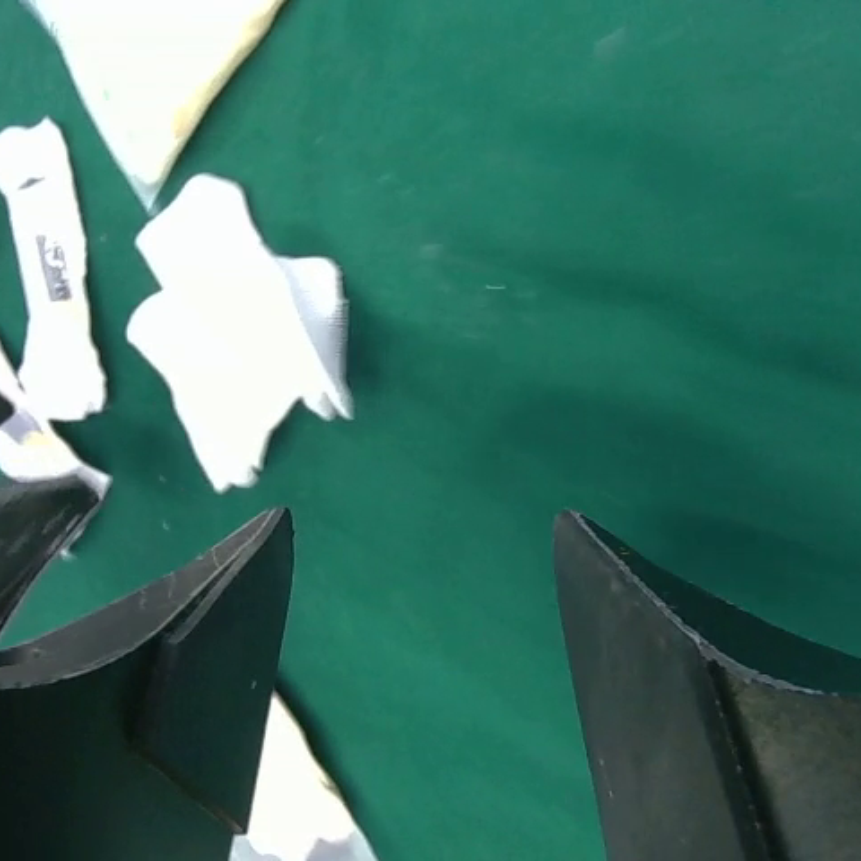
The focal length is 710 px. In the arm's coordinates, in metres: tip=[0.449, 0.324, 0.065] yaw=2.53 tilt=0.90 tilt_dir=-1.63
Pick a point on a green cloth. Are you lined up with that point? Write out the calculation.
Green cloth: at (659, 246)
Going straight down, the gripper lands at: (516, 489)
Error right in the picture ≈ 0.036 m
Error up in the picture ≈ 0.059 m
Picture right, in the arm's axes = (cos(yaw), sin(yaw)) = (cos(2.53), sin(2.53)) = (-0.819, 0.574)
Picture up, in the arm's axes = (-sin(yaw), cos(yaw)) = (-0.574, -0.819)
Move = error right × picture right + error up × picture up = 0.036 × (-0.819, 0.574) + 0.059 × (-0.574, -0.819) = (-0.063, -0.028) m
Goal = tip + move = (0.449, 0.324) + (-0.063, -0.028) = (0.386, 0.296) m
Distance to move = √((-0.063)² + (-0.028)²) = 0.069 m
Lined up (within 0.02 m)? 0.069 ≥ 0.02, so no
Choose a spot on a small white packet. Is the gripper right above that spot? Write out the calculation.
Small white packet: at (26, 160)
Going straight down, the gripper lands at: (516, 489)
Error right in the picture ≈ -0.208 m
Error up in the picture ≈ 0.107 m
Picture right, in the arm's axes = (cos(yaw), sin(yaw)) = (cos(2.53), sin(2.53)) = (-0.819, 0.574)
Picture up, in the arm's axes = (-sin(yaw), cos(yaw)) = (-0.574, -0.819)
Move = error right × picture right + error up × picture up = -0.208 × (-0.819, 0.574) + 0.107 × (-0.574, -0.819) = (0.109, -0.207) m
Goal = tip + move = (0.449, 0.324) + (0.109, -0.207) = (0.558, 0.117) m
Distance to move = √(0.109² + (-0.207)²) = 0.234 m
Lined up (within 0.02 m)? 0.234 ≥ 0.02, so no
